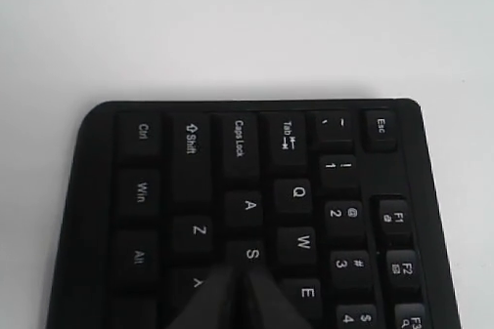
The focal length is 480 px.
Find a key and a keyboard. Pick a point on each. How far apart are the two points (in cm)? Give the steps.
Key: pixel (190, 127), depth ≈ 18.7 cm
Keyboard: pixel (314, 190), depth ≈ 18.4 cm
Difference in the image plane ≈ 5.4 cm
Depth difference = 18.7 - 18.4 = 0.3 cm
Distance = sqrt(difference in the image plane^2 + depth difference^2) = sqrt(5.4^2 + 0.3^2) = 5.4 cm
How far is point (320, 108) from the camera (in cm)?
19.8
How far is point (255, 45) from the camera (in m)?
0.23
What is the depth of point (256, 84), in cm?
21.9
